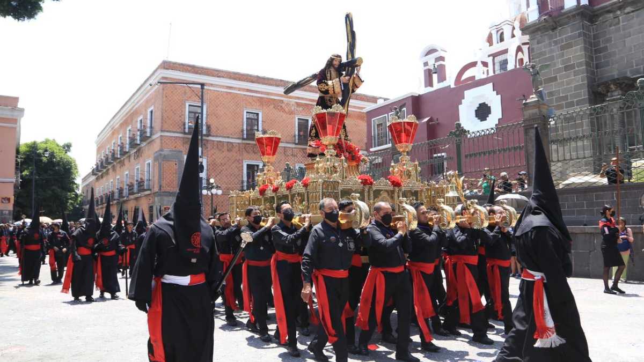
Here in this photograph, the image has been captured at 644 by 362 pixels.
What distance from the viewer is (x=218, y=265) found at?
4.34 meters

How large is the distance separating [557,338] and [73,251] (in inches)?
375

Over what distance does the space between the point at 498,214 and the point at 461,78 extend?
27708 mm

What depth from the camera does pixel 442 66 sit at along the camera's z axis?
1192 inches

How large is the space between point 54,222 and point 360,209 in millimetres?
10918

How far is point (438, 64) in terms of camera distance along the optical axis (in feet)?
99.1

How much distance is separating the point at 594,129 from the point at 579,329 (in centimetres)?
1258

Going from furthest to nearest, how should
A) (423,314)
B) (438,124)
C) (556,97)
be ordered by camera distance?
1. (438,124)
2. (556,97)
3. (423,314)

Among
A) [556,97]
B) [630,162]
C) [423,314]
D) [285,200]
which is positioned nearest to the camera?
[423,314]

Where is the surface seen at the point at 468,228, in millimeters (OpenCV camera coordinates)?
(1995, 644, 6285)

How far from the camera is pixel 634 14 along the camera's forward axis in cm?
1535

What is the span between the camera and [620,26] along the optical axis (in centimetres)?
1568

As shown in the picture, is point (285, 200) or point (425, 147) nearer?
point (285, 200)

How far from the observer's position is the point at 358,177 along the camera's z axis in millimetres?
7355

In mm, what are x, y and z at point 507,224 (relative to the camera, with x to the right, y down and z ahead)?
(2725, 637, 6750)

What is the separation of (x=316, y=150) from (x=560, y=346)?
5216 mm

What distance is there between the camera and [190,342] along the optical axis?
3918 millimetres

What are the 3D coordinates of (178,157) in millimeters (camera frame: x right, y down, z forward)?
(-8547, -1379, 27531)

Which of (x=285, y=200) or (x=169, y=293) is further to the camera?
(x=285, y=200)

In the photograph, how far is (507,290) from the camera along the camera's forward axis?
6.30 m

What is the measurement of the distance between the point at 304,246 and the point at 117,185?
3399 cm

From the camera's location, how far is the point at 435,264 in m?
6.23

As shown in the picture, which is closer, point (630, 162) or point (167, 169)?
point (630, 162)
